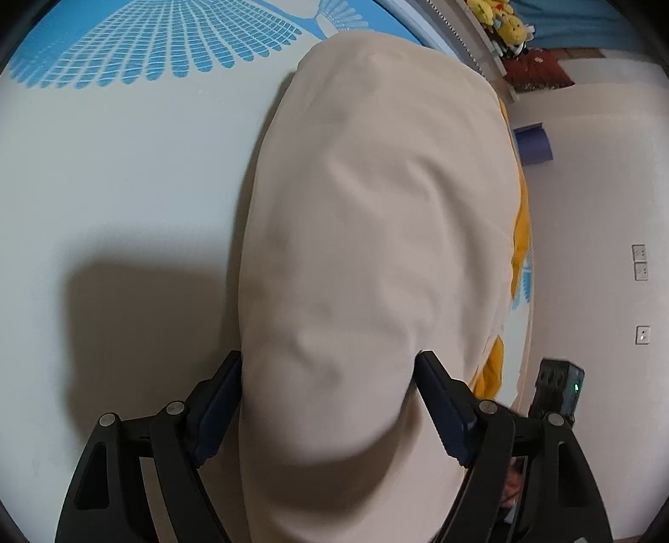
Prompt: From where the camera stands, is pixel column 530, row 142 or pixel column 133, row 123 closer?
Response: Pixel column 133, row 123, by the look of it.

Prompt: Find how much deeper pixel column 519, row 120 is than pixel column 370, row 274 in this image.
Response: Estimated 859 millimetres.

Prompt: Camera distance of pixel column 378, row 367?
Response: Roughly 85 millimetres from the viewpoint.

Prompt: For the log: distance between pixel column 125, row 368 and pixel column 378, row 367?
Response: Just about 97 millimetres.

Prompt: Depth to pixel column 125, row 368, please.
Response: Looks like 72 millimetres.

